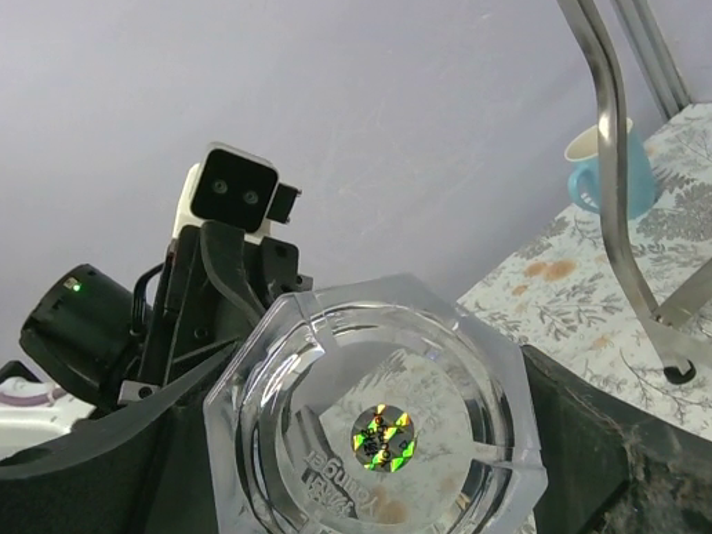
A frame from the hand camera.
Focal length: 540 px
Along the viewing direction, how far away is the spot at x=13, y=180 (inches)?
25.1 in

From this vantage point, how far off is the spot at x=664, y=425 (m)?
0.087 m

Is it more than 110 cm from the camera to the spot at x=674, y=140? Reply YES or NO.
NO

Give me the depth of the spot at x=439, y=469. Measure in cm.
11.5 cm

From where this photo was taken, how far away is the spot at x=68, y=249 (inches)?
26.2 in

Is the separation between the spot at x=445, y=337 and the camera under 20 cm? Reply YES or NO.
YES

